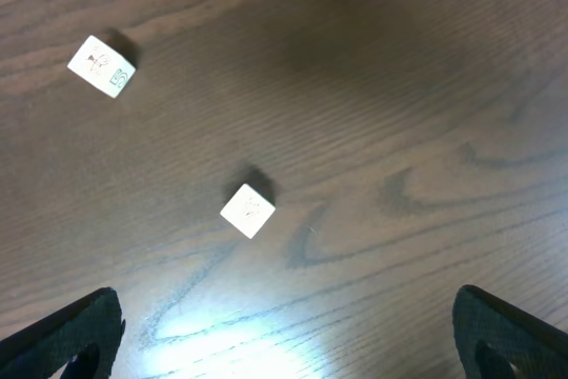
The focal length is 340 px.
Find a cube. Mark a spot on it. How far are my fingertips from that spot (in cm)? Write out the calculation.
Where the fingertips would meet: at (281, 313), depth ≈ 9.5 cm
Cube: at (99, 64), depth ≈ 25.3 cm
Forward = object depth − fingertip depth = 25.3 − 9.5 = 15.8 cm
Right of the fingertips ≈ -13.6 cm
Down from the fingertips ≈ -12.7 cm
Straight-line distance = √(forward² + right² + down²) = √(15.8² + (-13.6)² + (-12.7)²) = 24.4 cm
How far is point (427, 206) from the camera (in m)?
0.293
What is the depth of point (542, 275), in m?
0.296
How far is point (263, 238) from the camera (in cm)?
28.6
